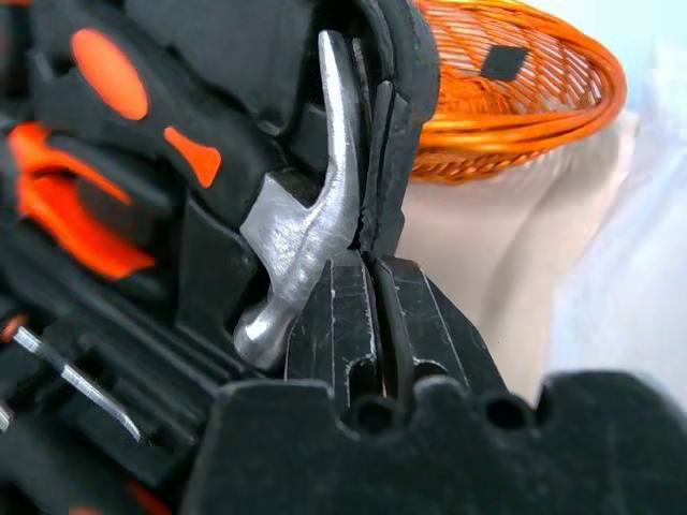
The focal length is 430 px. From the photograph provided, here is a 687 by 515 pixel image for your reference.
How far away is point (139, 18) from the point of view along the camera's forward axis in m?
0.135

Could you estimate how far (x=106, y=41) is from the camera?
134 mm

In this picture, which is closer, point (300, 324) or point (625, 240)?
point (300, 324)

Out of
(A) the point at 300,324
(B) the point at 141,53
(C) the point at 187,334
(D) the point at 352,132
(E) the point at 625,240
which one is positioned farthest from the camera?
(E) the point at 625,240

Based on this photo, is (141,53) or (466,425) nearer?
(466,425)

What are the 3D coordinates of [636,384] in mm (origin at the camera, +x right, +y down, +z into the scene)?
(44, 19, 63)

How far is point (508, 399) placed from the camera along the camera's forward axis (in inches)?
2.39

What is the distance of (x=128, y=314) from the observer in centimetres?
16.0

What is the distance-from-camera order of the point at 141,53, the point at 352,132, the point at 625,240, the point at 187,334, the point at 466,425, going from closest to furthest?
the point at 466,425 < the point at 352,132 < the point at 141,53 < the point at 187,334 < the point at 625,240

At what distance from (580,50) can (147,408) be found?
0.317 m

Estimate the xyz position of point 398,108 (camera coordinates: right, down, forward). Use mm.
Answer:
(14, -36, 103)

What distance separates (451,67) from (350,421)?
0.334m

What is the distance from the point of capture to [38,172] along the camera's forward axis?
6.62 inches

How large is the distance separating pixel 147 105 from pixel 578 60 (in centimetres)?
27.0

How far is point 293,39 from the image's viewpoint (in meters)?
0.112

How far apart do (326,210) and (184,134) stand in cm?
5.5

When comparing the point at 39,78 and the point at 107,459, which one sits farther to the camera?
the point at 39,78

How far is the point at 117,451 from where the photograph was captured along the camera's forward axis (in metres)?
0.134

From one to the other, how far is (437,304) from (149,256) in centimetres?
12.6

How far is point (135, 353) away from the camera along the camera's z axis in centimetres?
15.1

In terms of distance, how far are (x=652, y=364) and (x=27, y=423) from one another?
0.236 m

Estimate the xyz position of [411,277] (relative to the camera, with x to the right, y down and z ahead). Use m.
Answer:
(0.015, 0.004, 0.086)

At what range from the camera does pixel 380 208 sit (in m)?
0.112
